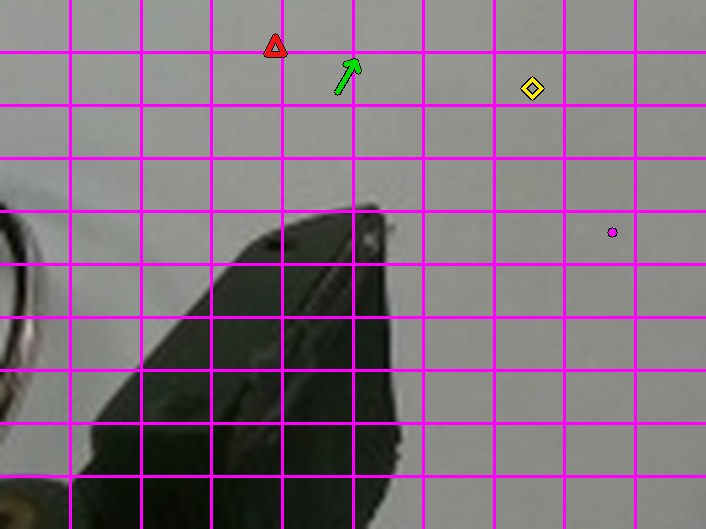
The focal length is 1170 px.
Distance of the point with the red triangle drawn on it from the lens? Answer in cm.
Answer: 19.9
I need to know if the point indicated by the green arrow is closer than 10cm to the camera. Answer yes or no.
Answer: No.
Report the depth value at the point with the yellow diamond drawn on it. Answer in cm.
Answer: 18.0
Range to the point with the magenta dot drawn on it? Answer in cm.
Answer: 16.5
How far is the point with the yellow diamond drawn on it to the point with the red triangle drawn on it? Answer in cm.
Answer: 4.5
